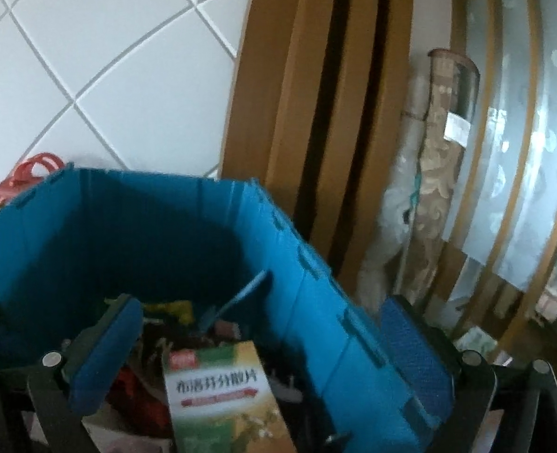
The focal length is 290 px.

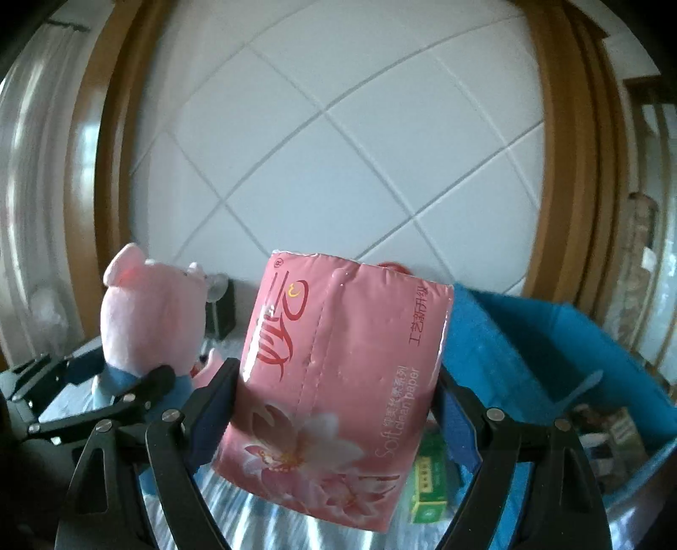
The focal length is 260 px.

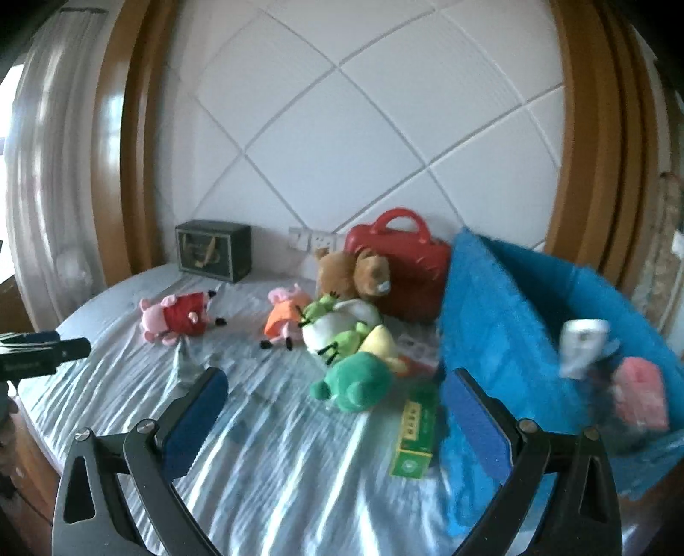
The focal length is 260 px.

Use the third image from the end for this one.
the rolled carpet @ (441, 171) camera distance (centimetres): 88.1
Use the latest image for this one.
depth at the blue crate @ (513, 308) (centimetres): 22.7
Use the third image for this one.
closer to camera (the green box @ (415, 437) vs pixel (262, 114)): green box @ (415, 437)
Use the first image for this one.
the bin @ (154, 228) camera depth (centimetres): 56.2
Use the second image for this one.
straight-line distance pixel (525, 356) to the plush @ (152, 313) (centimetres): 81.5
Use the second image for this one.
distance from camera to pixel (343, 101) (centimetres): 62.1
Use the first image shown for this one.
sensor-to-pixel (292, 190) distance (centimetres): 74.1
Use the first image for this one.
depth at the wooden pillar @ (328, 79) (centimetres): 67.6
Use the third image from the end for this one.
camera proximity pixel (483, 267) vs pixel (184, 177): pixel (184, 177)
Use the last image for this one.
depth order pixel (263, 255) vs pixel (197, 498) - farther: pixel (263, 255)
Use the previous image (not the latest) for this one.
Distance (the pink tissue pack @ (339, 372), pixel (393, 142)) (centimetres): 73.6
